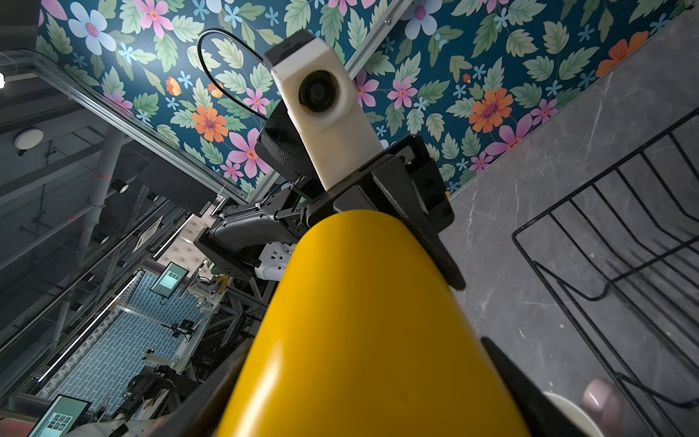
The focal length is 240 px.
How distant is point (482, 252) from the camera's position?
1.601 feet

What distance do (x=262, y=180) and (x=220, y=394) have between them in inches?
27.09

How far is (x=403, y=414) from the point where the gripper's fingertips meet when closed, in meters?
0.046

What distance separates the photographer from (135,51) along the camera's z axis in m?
0.569

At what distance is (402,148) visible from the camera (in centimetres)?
17.8

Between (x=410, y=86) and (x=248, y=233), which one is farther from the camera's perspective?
(x=410, y=86)

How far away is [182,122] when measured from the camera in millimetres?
658

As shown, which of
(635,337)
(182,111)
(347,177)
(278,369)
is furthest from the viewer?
(182,111)

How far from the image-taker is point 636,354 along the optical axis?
0.873ft

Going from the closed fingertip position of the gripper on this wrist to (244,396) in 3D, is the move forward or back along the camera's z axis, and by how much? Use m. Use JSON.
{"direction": "back", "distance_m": 0.034}

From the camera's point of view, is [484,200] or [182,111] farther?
[182,111]

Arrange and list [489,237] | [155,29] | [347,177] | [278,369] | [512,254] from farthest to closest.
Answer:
[155,29], [489,237], [512,254], [347,177], [278,369]

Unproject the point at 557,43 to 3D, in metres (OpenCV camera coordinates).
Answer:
(0.410, -0.328, 0.509)

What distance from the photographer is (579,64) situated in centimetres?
52.5

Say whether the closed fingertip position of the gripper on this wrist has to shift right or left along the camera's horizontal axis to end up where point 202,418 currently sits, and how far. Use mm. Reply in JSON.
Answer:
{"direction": "left", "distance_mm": 39}

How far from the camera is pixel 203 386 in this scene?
0.216ft

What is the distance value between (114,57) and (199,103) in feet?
0.630

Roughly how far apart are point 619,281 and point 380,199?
1.185 feet

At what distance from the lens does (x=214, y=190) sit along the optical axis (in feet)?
2.449

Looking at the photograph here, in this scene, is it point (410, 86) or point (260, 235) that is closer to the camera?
point (260, 235)

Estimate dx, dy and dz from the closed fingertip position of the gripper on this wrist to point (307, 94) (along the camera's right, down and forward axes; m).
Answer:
(-0.029, -0.109, 0.033)

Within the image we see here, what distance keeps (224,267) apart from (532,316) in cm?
49.7

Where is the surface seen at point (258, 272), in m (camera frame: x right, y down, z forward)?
(-0.185, 0.101, 0.444)

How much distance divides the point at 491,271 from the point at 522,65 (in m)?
0.423

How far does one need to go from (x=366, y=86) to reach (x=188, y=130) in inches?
19.60

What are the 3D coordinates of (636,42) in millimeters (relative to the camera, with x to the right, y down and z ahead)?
(561, -325, 497)

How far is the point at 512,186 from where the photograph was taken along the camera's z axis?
518 mm
